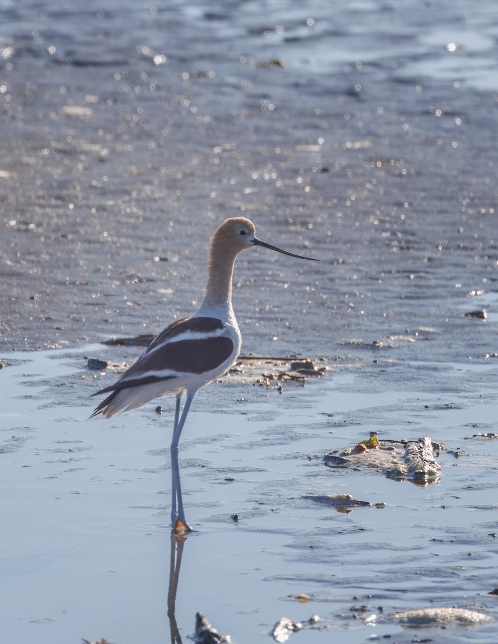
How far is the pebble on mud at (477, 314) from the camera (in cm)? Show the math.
Opposite edges: (465, 313), (487, 316)
Physical size ≈ 15.5 cm
Size in pixels = √((487 - 465)² + (316 - 313)²) = 22 px
Focal length ≈ 2360 px
Depth = focal length · physical size / size in pixels = 2360 · 15.5 / 22 = 1662.7 cm
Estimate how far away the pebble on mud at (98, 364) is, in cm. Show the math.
Opposite edges: (86, 363), (108, 366)
Physical size ≈ 13.0 cm
Size in pixels = √((108 - 86)² + (366 - 363)²) = 22 px
Depth = focal length · physical size / size in pixels = 2360 · 13.0 / 22 = 1394.5 cm
